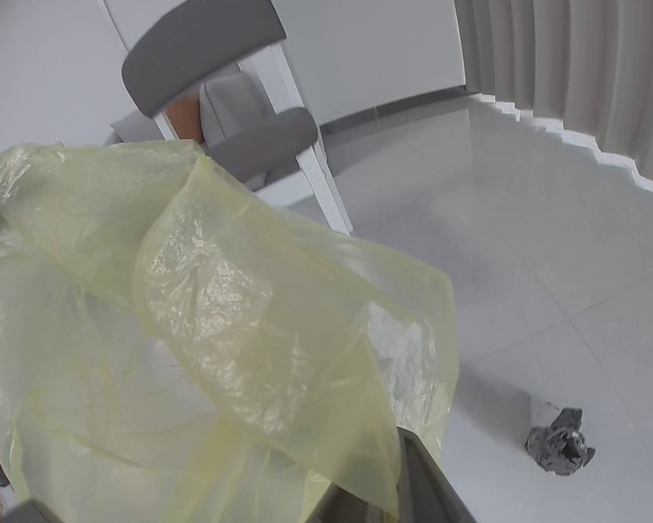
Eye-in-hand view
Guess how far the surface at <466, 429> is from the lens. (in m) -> The surface at <466, 429> is at a depth of 0.360 meters.
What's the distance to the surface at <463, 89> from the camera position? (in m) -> The scene depth at the surface at <463, 89> is 1.604 meters.
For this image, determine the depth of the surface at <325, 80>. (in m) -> The surface at <325, 80> appears at a camera distance of 1.587 meters.
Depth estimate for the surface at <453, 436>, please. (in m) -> The depth of the surface at <453, 436> is 0.361 meters.
